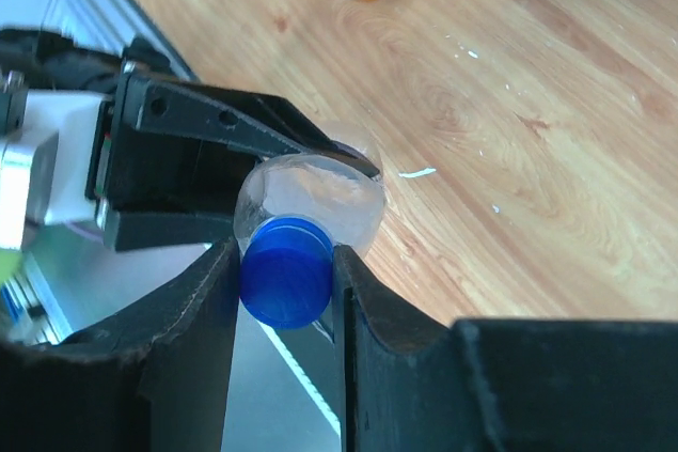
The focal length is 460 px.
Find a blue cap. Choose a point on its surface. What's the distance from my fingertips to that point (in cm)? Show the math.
Where the fingertips would meet: pixel (285, 248), depth ≈ 14.9 cm
Blue cap: pixel (286, 278), depth ≈ 13.3 cm
Ahead = object depth − fingertip depth = 13.3 − 14.9 = -1.6 cm
Right of the fingertips ≈ 0.1 cm
Down from the fingertips ≈ 0.7 cm
Distance = √(ahead² + right² + down²) = √((-1.6)² + 0.1² + 0.7²) = 1.7 cm
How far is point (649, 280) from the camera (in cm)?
31.4
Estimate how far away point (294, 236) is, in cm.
13.7
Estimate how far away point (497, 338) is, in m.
0.032
